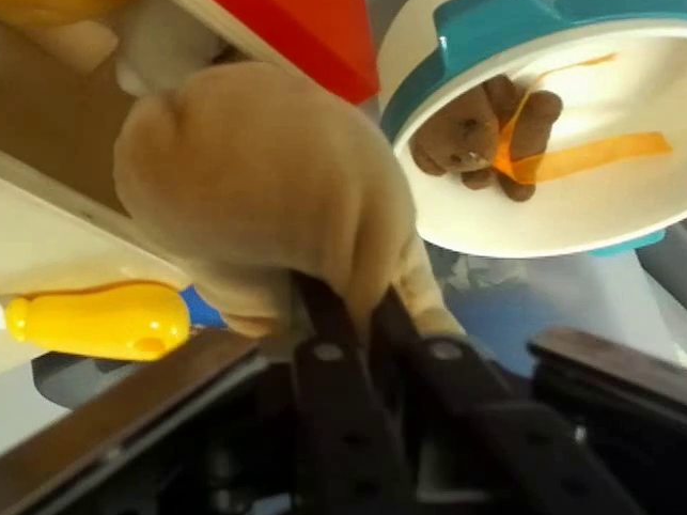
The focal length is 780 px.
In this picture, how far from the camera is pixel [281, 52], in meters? 0.175 m
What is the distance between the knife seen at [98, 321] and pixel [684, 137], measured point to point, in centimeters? 22.9 cm
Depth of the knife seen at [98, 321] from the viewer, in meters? 0.224 m
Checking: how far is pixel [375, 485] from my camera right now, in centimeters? 9.1 cm
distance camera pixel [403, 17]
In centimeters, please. 28.6 cm
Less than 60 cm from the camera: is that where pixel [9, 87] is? yes
